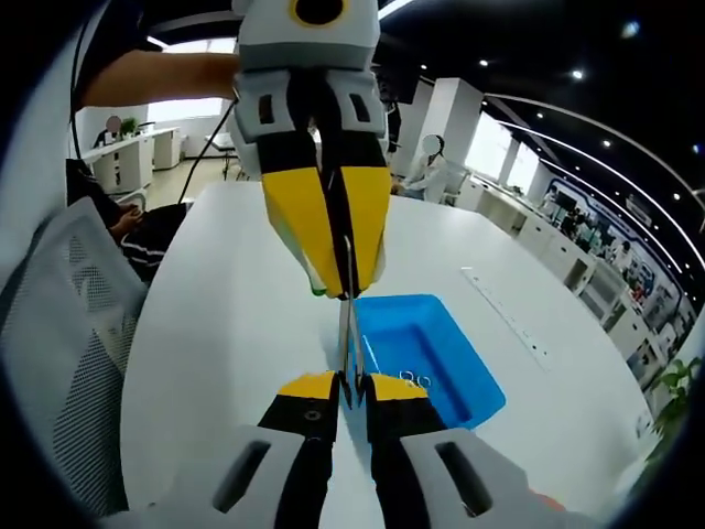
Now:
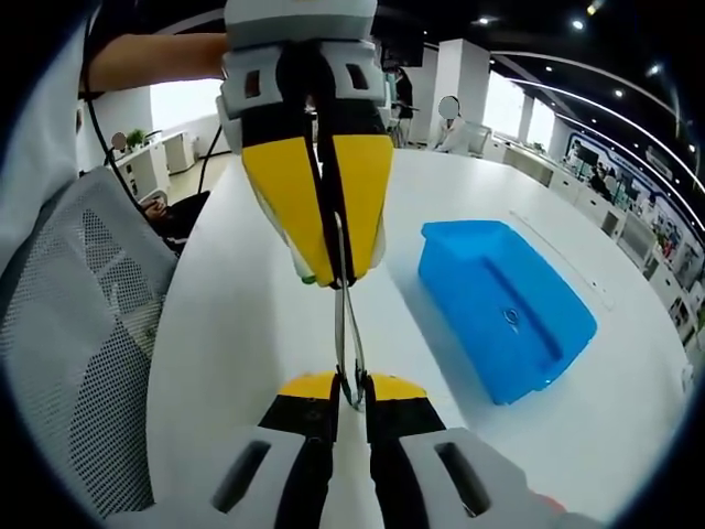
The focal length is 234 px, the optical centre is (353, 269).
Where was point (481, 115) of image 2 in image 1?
[465, 154]
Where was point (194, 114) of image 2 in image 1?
[189, 113]
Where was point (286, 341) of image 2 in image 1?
[231, 382]
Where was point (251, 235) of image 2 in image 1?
[213, 280]
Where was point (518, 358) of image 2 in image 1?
hidden
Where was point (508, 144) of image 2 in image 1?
[486, 187]
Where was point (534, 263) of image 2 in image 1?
[456, 339]
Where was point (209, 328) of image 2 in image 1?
[174, 363]
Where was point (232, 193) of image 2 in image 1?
[203, 227]
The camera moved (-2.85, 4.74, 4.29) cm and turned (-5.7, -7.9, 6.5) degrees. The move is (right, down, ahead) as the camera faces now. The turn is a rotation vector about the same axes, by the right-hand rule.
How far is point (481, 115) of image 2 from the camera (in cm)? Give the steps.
In image 1: (465, 154)
Lens distortion: too large to triangulate
Depth ≈ 305.0 cm
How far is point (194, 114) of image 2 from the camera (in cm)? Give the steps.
In image 1: (189, 113)
Lens distortion: too large to triangulate
Depth ≈ 270.1 cm
